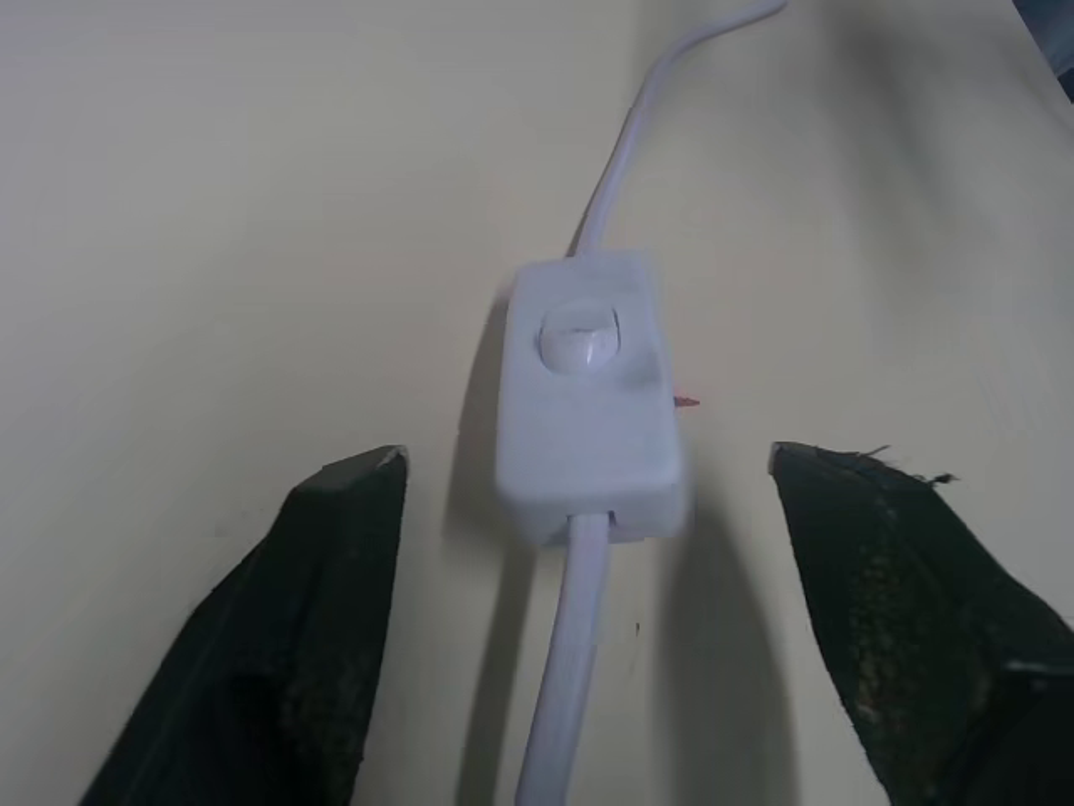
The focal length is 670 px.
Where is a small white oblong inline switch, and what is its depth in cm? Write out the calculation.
Location: (579, 331)
Edge pixels: (541, 337), (618, 337)
Apparent size = 618 − 541 = 77 px
True size ≈ 1.2 cm
Distance = focal length × true size / apparent size = 670 × 1.2 / 77 = 10.4 cm
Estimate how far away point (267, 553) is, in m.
0.071
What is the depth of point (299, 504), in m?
0.078
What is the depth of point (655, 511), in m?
0.088
